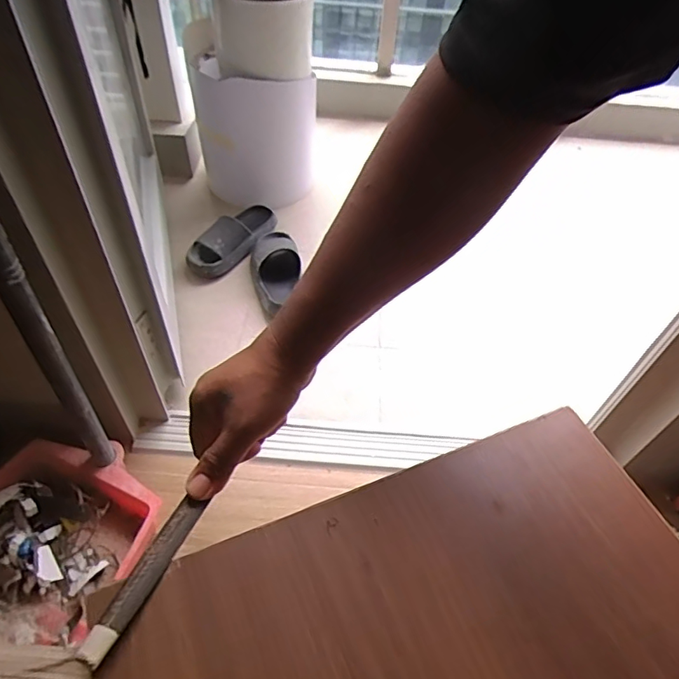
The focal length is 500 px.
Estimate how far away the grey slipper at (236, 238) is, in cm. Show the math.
Edge pixels: (193, 275), (267, 207)
Physical size parallel to the image plane ≈ 24.5 cm
Apparent size = √((267 − 193)² + (275 − 207)²) = 100 px
Depth = focal length × physical size / apparent size = 500 × 24.5 / 100 = 122.5 cm
